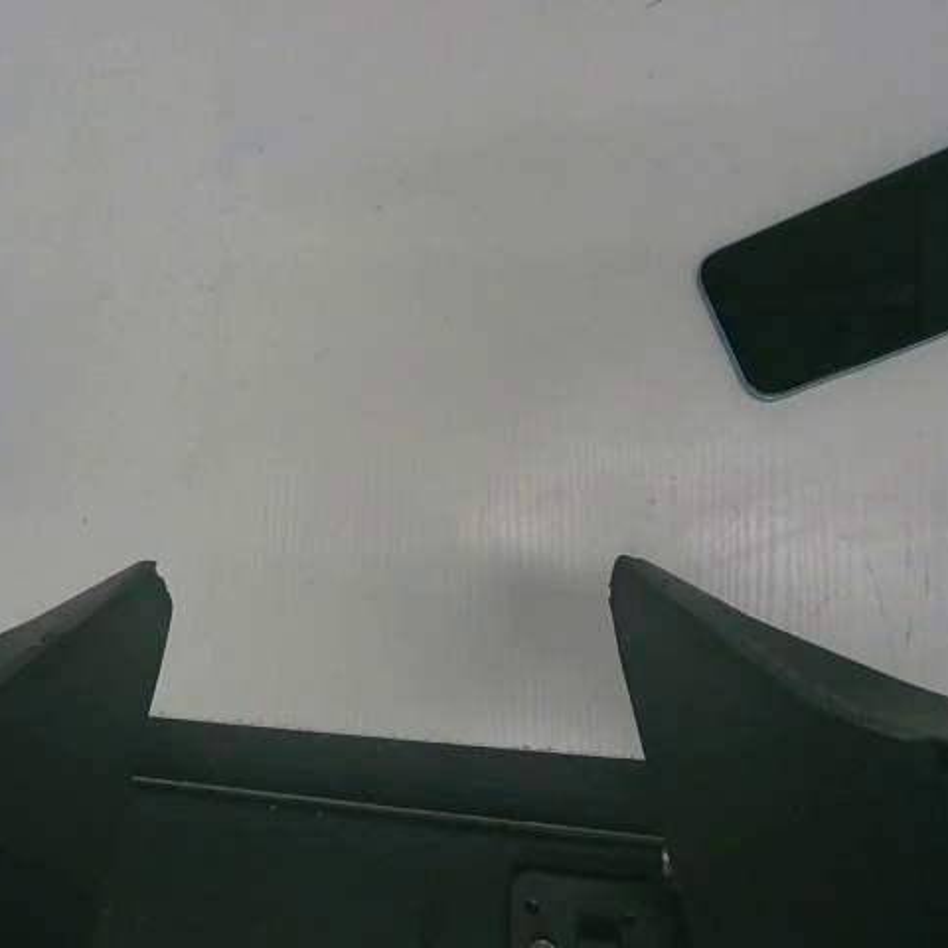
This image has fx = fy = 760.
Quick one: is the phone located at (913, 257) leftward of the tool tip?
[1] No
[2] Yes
[1] No

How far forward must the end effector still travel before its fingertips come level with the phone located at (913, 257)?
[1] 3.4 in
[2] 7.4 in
[2] 7.4 in

